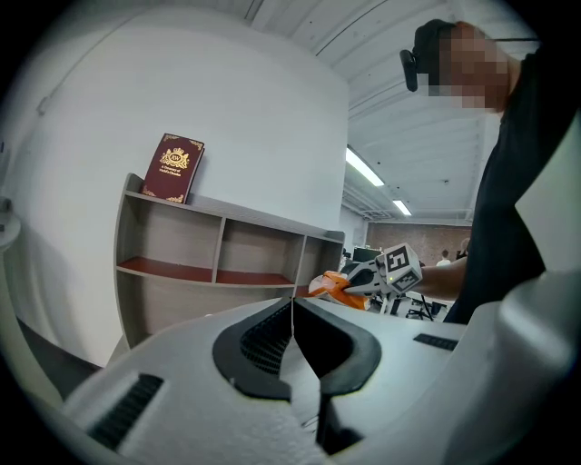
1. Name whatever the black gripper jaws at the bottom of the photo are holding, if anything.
The black jaws don't appear to be holding anything.
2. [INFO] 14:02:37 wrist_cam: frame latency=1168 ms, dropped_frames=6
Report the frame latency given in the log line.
The frame latency is 1168 ms.
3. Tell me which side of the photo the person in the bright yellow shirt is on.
The person on the right side is wearing a black shirt, not a bright yellow one.
4. Depth of pixel (321, 167) from the viewer? Give it in mm.
747 millimetres.
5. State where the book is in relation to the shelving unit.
The book is standing on top of the shelving unit, at its left end.
